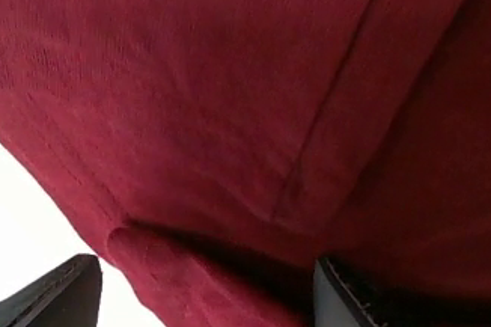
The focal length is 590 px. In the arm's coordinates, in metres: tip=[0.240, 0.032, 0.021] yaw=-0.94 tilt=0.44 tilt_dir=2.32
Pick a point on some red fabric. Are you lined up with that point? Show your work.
Red fabric: at (422, 58)
Where the gripper would land: (219, 242)
Error right in the picture ≈ 0.035 m
Error up in the picture ≈ 0.075 m
Picture right, in the arm's axes = (cos(yaw), sin(yaw)) = (cos(-0.94), sin(-0.94)) = (0.590, -0.808)
Picture up, in the arm's axes = (-sin(yaw), cos(yaw)) = (0.808, 0.590)
Move = error right · picture right + error up · picture up = 0.035 · (0.590, -0.808) + 0.075 · (0.808, 0.590) = (0.081, 0.016) m
New position = tip + move = (0.240, 0.032) + (0.081, 0.016) = (0.321, 0.048) m
Length of the move = √(0.081² + 0.016²) = 0.083 m
Lined up (within 0.02 m)? 0.083 ≥ 0.02, so no
